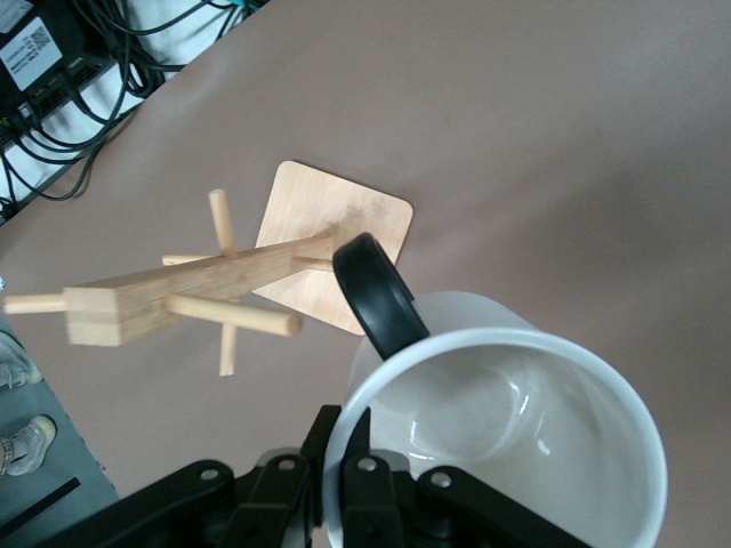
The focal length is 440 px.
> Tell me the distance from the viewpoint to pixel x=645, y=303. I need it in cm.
45.3 cm
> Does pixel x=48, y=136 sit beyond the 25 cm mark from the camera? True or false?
True
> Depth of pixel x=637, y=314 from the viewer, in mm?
456 mm
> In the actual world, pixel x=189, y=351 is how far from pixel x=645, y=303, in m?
0.535 m
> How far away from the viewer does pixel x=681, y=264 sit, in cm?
44.1 cm
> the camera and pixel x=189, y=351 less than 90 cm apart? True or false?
True
